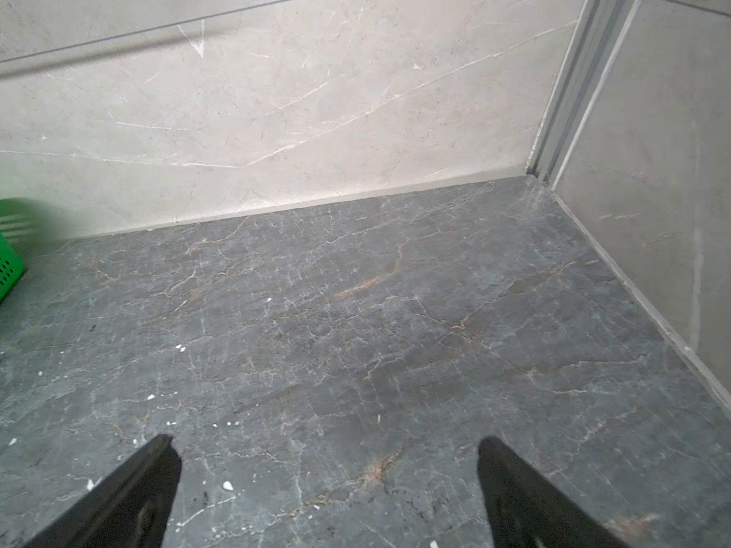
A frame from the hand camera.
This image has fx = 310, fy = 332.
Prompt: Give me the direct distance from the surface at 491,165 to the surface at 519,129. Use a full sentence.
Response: A string stretched from the surface at 491,165 to the surface at 519,129 would measure 0.055 meters.

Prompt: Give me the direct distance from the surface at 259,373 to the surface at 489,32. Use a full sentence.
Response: A string stretched from the surface at 259,373 to the surface at 489,32 would measure 0.437 meters.

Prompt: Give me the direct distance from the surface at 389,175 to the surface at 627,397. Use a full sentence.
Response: A string stretched from the surface at 389,175 to the surface at 627,397 would measure 0.359 meters.

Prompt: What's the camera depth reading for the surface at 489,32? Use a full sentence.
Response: The camera is separated from the surface at 489,32 by 0.373 meters.

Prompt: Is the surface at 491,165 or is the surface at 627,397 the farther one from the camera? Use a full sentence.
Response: Depth comparison of the surface at 491,165 and the surface at 627,397: the farther is the surface at 491,165.

